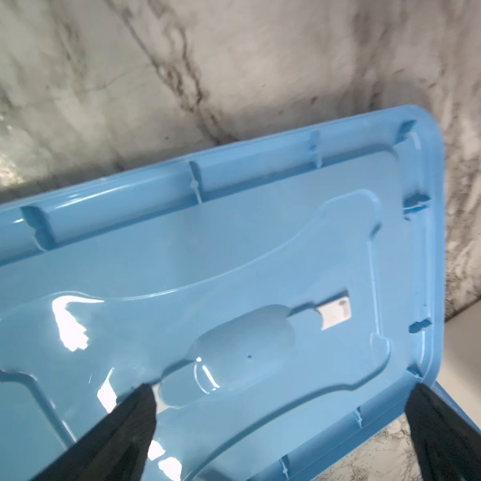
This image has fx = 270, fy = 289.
* **the blue lid side relative to gripper (left/right):** left
* **end effector to the blue lid axial:** 0.084 m
